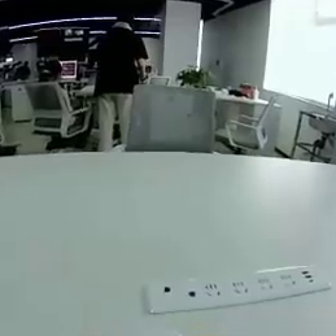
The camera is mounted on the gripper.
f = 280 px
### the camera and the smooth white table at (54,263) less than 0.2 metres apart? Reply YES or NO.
NO

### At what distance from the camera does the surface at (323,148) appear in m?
2.57 metres

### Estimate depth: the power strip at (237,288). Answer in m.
0.34 metres

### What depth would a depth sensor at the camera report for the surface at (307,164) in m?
0.94 metres

